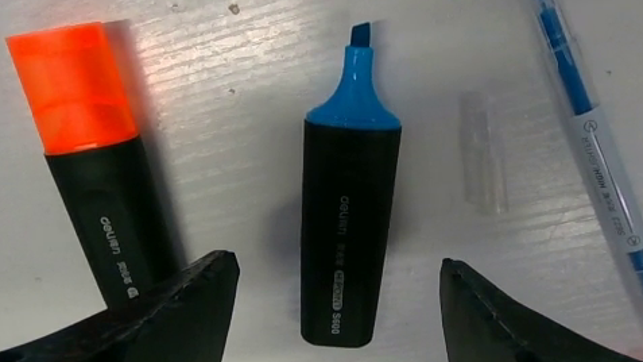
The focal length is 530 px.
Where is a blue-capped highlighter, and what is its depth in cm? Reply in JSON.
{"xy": [351, 133], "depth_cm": 14.6}
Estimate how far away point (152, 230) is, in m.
0.16
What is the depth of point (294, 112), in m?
0.16
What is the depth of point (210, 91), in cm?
15.7
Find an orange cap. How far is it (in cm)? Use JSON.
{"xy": [66, 65], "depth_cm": 14.1}
